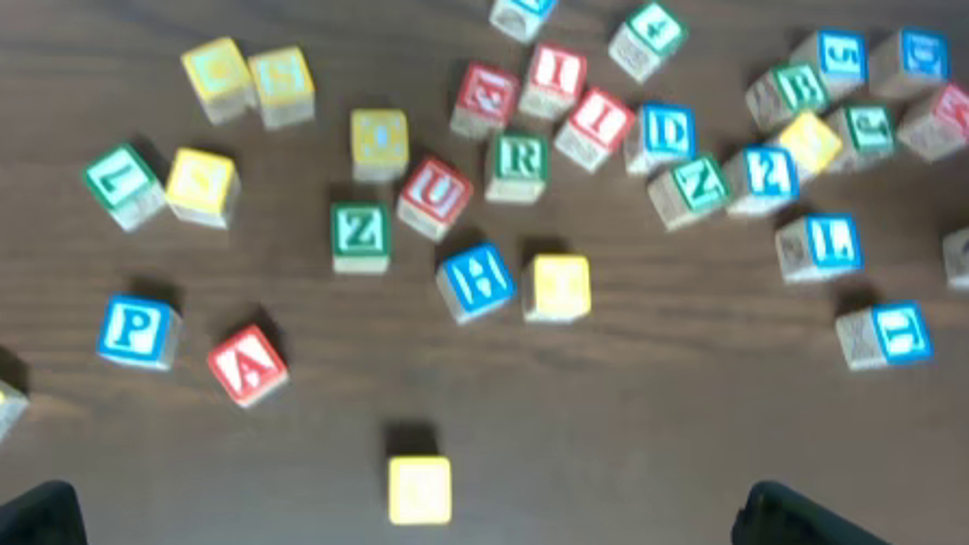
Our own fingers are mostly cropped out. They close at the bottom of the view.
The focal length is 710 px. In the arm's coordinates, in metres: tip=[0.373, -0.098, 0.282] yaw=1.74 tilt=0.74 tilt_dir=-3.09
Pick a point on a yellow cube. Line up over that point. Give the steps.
Yellow cube: pixel (422, 472)
Where the gripper would land: (338, 489)
Error right in the image: about 0.040 m
Error up in the image: about 0.008 m
Image right, in the arm's axes = (cos(yaw), sin(yaw)) = (cos(1.74), sin(1.74)) = (-0.168, 0.986)
Image up, in the arm's axes = (-sin(yaw), cos(yaw)) = (-0.986, -0.168)
Move = error right * image right + error up * image up = 0.040 * (-0.168, 0.986) + 0.008 * (-0.986, -0.168) = (-0.015, 0.038) m
Goal = tip + move = (0.373, -0.098) + (-0.015, 0.038) = (0.358, -0.060) m
Length of the move = sqrt((-0.015)^2 + 0.038^2) = 0.041 m
Lined up to begin with (within 0.02 m)? 0.041 >= 0.02, so no
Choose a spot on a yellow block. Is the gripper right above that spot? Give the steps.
Yellow block: pixel (277, 66)
Where the gripper would land: (338, 489)
Error right in the image: about -0.044 m
Error up in the image: about 0.225 m
Image right, in the arm's axes = (cos(yaw), sin(yaw)) = (cos(1.74), sin(1.74)) = (-0.168, 0.986)
Image up, in the arm's axes = (-sin(yaw), cos(yaw)) = (-0.986, -0.168)
Move = error right * image right + error up * image up = -0.044 * (-0.168, 0.986) + 0.225 * (-0.986, -0.168) = (-0.214, -0.081) m
Goal = tip + move = (0.373, -0.098) + (-0.214, -0.081) = (0.159, -0.179) m
Length of the move = sqrt((-0.214)^2 + (-0.081)^2) = 0.229 m
Lined up (within 0.02 m)? 0.229 >= 0.02, so no
